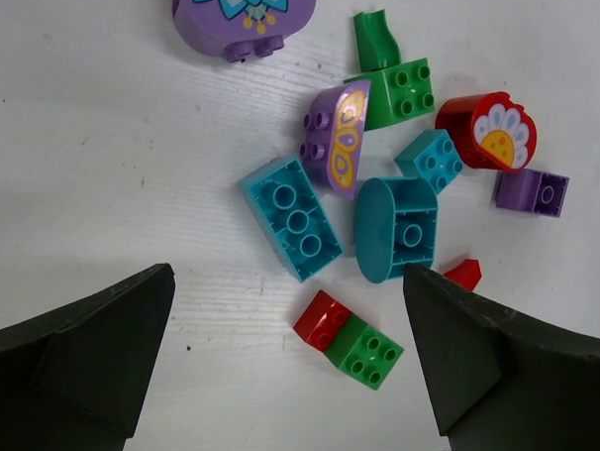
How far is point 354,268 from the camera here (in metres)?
0.257

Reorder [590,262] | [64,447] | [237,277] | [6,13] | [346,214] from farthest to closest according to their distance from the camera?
[590,262], [346,214], [237,277], [6,13], [64,447]

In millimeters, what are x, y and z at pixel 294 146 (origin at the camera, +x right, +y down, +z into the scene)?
(-3, -46, 224)

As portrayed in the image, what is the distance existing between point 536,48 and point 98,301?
32.8 centimetres

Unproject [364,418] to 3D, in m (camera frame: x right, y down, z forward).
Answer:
(0.049, 0.145, 0.287)

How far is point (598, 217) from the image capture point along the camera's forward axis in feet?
1.164

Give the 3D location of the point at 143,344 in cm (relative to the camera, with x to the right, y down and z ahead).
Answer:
(-5.0, 3.8, 12.3)

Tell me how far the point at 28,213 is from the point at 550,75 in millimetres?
356

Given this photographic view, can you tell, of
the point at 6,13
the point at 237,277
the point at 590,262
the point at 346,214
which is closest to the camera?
the point at 6,13

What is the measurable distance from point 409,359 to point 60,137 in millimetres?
267

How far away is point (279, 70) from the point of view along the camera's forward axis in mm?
213

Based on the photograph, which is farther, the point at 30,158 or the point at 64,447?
the point at 30,158

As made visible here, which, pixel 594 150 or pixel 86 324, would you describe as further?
pixel 594 150

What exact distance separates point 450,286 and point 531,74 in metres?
0.253

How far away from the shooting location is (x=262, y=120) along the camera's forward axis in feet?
0.703

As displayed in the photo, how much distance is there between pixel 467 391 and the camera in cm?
9.3

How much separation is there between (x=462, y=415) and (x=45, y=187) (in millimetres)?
192

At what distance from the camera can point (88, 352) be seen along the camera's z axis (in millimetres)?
92

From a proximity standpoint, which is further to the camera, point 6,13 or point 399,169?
point 399,169

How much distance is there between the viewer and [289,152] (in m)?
0.224

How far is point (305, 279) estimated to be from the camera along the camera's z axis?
0.218 metres

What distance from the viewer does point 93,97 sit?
180 millimetres

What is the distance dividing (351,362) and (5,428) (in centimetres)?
18.0
